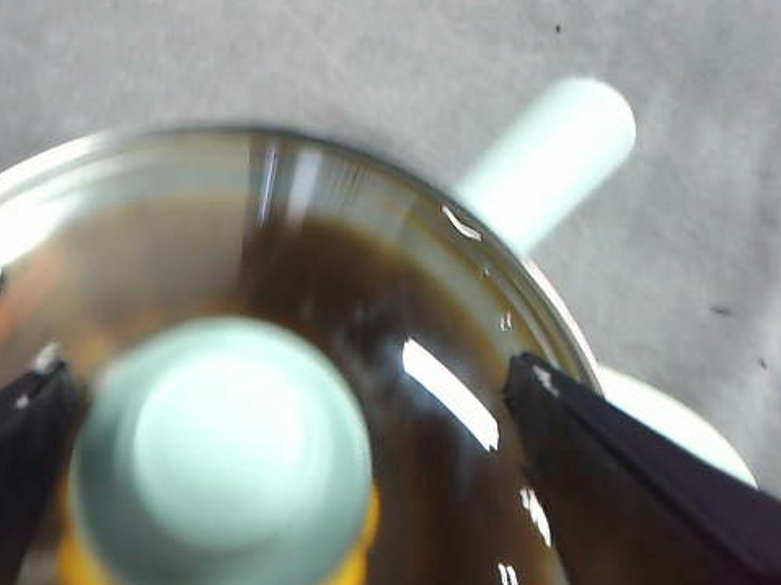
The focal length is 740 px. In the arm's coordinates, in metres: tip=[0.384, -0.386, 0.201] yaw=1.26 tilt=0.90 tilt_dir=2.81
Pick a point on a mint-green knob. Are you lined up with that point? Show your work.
Mint-green knob: at (222, 455)
Going straight down, the gripper lands at: (297, 380)
Error right in the picture: about -0.011 m
Error up in the picture: about -0.014 m
Picture right, in the arm's axes = (cos(yaw), sin(yaw)) = (cos(1.26), sin(1.26)) = (0.306, 0.952)
Picture up, in the arm's axes = (-sin(yaw), cos(yaw)) = (-0.952, 0.306)
Move = error right * picture right + error up * picture up = -0.011 * (0.306, 0.952) + (-0.014) * (-0.952, 0.306) = (0.010, -0.015) m
Target = tip + move = (0.384, -0.386) + (0.010, -0.015) = (0.394, -0.401) m
Length of the move = sqrt(0.010^2 + (-0.015)^2) = 0.018 m
Lined up (within 0.02 m)? 0.018 < 0.02, so yes
